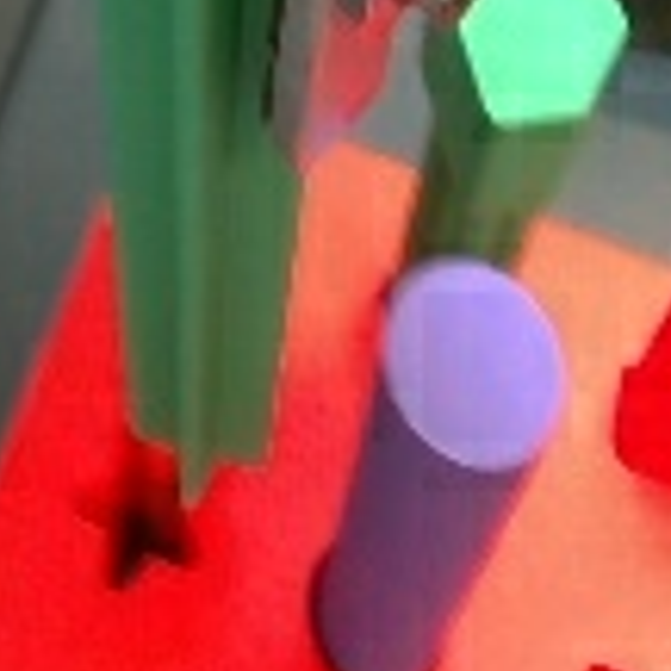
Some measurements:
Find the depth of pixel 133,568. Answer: 27.8 cm.
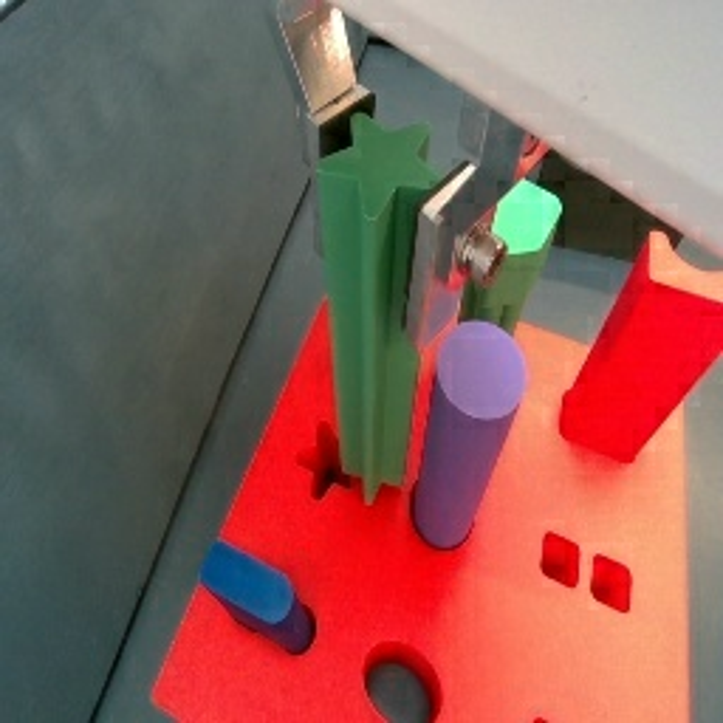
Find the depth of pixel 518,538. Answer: 23.1 cm.
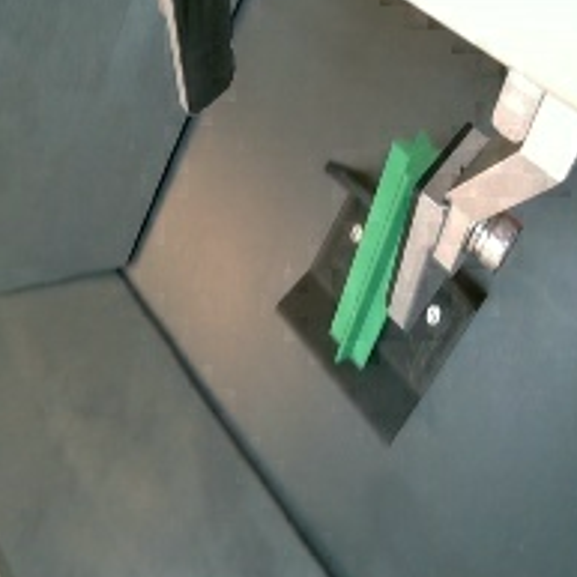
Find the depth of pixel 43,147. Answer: 44.2 cm.
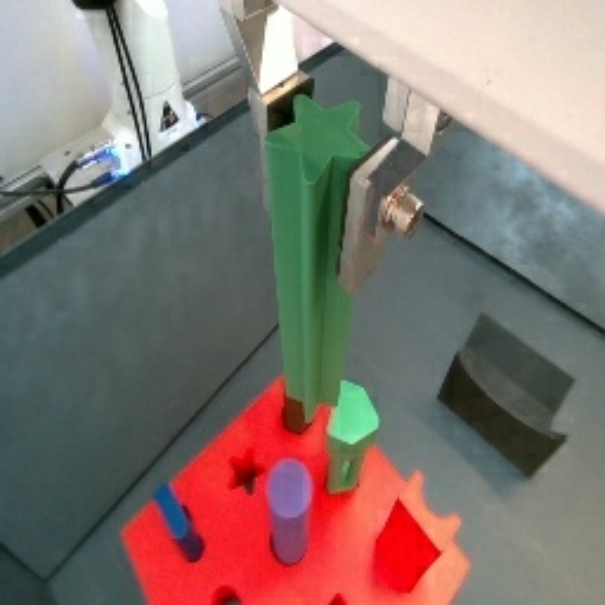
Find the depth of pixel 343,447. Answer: 29.1 cm.
